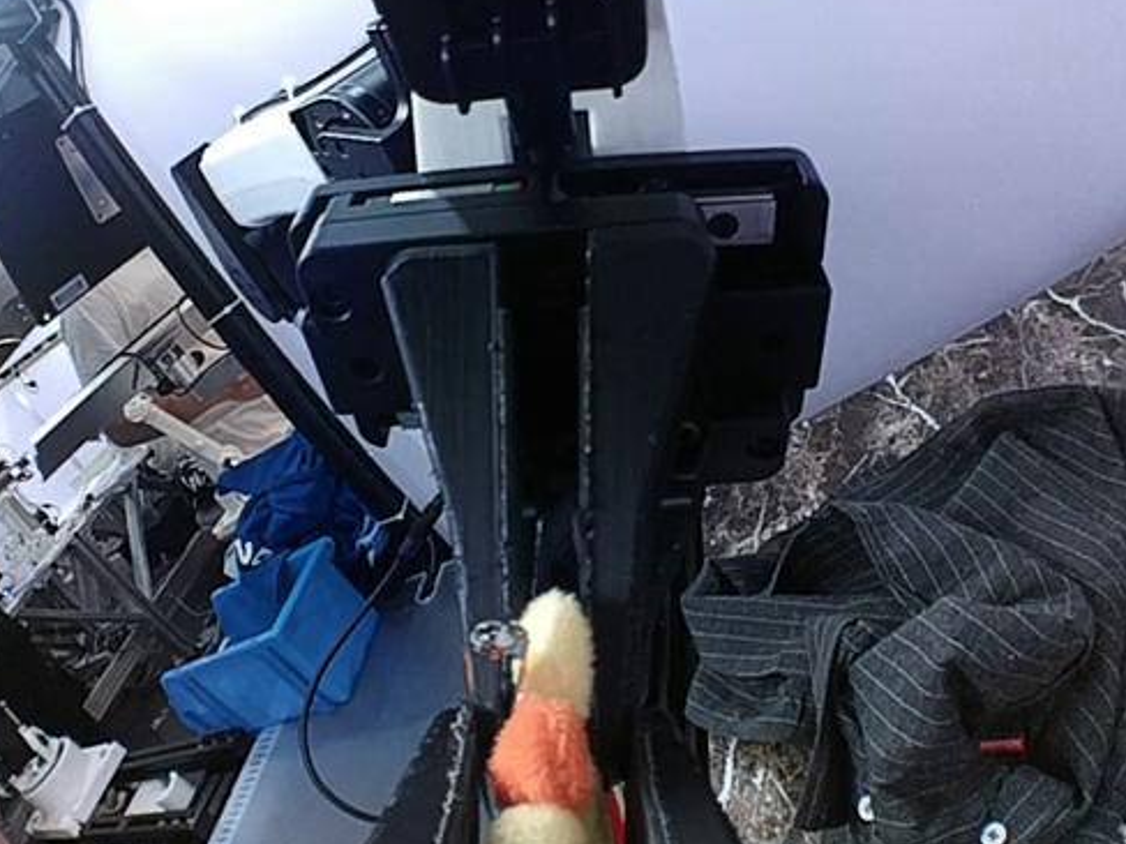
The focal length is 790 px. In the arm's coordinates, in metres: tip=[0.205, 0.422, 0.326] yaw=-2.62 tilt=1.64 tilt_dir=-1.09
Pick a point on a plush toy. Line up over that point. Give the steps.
Plush toy: pixel (552, 840)
Where the gripper would land: (556, 741)
Offset right in the image ~ 0.003 m
Offset up in the image ~ -0.020 m
Image right, in the arm's axes = (cos(yaw), sin(yaw)) = (cos(-2.62), sin(-2.62)) = (-0.867, -0.498)
Image up, in the arm's axes = (-sin(yaw), cos(yaw)) = (0.498, -0.867)
Move = offset right * image right + offset up * image up = 0.003 * (-0.867, -0.498) + (-0.020) * (0.498, -0.867) = (-0.013, 0.016) m
Target = tip + move = (0.205, 0.422) + (-0.013, 0.016) = (0.192, 0.438) m
Length of the move = sqrt((-0.013)**2 + 0.016**2) = 0.021 m
Lined up already (within 0.02 m)? 0.021 >= 0.02, so no
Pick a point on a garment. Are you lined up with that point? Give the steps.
Garment: pixel (1044, 582)
Where the gripper would land: (556, 741)
Offset right in the image ~ 0.125 m
Offset up in the image ~ 0.187 m
Image right, in the arm's axes = (cos(yaw), sin(yaw)) = (cos(-2.62), sin(-2.62)) = (-0.867, -0.498)
Image up, in the arm's axes = (-sin(yaw), cos(yaw)) = (0.498, -0.867)
Move = offset right * image right + offset up * image up = 0.125 * (-0.867, -0.498) + 0.187 * (0.498, -0.867) = (-0.015, -0.224) m
Target = tip + move = (0.205, 0.422) + (-0.015, -0.224) = (0.190, 0.198) m
Length of the move = sqrt((-0.015)**2 + (-0.224)**2) = 0.225 m
Lined up (within 0.02 m)? 0.225 >= 0.02, so no
